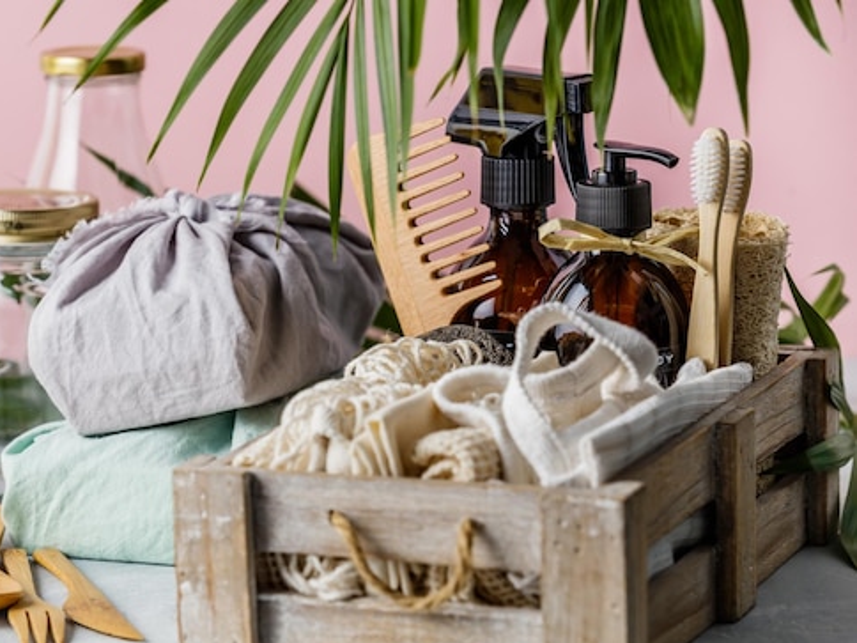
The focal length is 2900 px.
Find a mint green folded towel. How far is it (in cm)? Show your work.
Location: (112, 482)
Edge pixels: (6, 518), (278, 418)
Size in pixels = √((278 - 6)² + (518 - 418)²) = 290 px
True size ≈ 13.3 cm
Distance from the camera = focal length × true size / size in pixels = 2900 × 13.3 / 290 = 133.0 cm
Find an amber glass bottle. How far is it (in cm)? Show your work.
Location: (618, 270)
Edge pixels: (604, 146), (661, 383)
Size in pixels = √((661 - 604)² + (383 - 146)²) = 244 px
True size ≈ 10.6 cm
Distance from the camera = focal length × true size / size in pixels = 2900 × 10.6 / 244 = 126.0 cm
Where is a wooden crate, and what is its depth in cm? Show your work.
Location: (514, 535)
Edge pixels: (179, 615), (833, 509)
Size in pixels = √((833 - 179)² + (615 - 509)²) = 663 px
True size ≈ 26.5 cm
Distance from the camera = focal length × true size / size in pixels = 2900 × 26.5 / 663 = 115.9 cm
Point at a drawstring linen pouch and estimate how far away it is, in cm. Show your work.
Location: (199, 309)
Edge pixels: (29, 348), (376, 270)
Size in pixels = √((376 - 29)² + (348 - 270)²) = 356 px
True size ≈ 16.1 cm
Distance from the camera = focal length × true size / size in pixels = 2900 × 16.1 / 356 = 131.2 cm
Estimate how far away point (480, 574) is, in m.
1.143
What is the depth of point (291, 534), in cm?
115.6
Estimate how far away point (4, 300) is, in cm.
142.2
